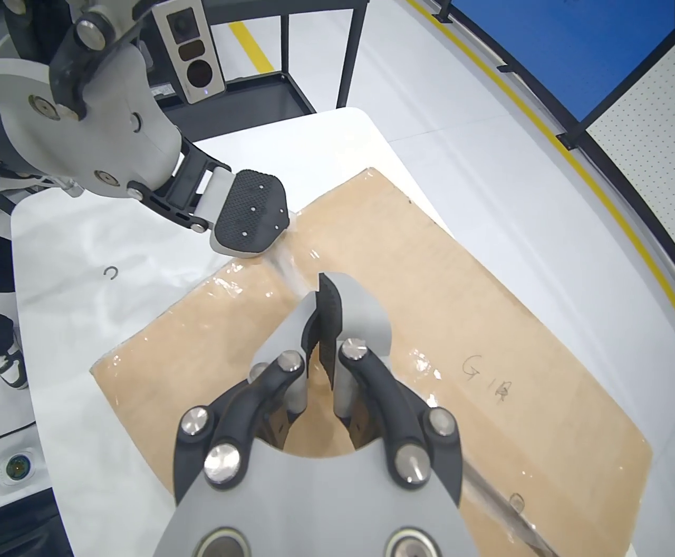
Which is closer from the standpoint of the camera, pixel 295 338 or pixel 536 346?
pixel 295 338

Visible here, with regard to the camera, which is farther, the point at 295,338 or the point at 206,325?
the point at 206,325

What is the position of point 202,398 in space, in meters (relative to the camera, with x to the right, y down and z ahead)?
(-0.068, 0.064, 0.142)

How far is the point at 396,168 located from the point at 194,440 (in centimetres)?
45.7

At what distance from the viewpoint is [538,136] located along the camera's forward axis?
135.4 cm

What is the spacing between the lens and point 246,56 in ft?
4.537

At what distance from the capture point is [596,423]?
0.159 meters

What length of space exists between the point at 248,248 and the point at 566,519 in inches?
9.62

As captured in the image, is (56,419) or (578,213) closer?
(56,419)

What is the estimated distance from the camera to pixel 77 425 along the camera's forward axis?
26.0cm

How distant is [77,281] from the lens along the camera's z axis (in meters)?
0.309

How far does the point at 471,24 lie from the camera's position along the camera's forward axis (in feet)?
5.107

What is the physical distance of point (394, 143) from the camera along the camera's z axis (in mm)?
1199

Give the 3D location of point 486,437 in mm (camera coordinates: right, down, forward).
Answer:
(95, 91, 148)

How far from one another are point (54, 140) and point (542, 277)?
56.01 inches

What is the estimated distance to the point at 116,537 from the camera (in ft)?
0.767

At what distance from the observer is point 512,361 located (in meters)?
0.165

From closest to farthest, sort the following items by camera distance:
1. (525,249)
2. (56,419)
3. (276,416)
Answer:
(276,416)
(56,419)
(525,249)

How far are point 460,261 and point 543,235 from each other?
132.5cm

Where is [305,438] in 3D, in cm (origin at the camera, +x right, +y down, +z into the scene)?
(-1.2, 8.5, 14.0)

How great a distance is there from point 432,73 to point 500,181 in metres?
0.811

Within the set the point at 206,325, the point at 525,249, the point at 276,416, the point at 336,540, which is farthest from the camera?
the point at 525,249

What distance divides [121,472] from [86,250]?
0.873 feet
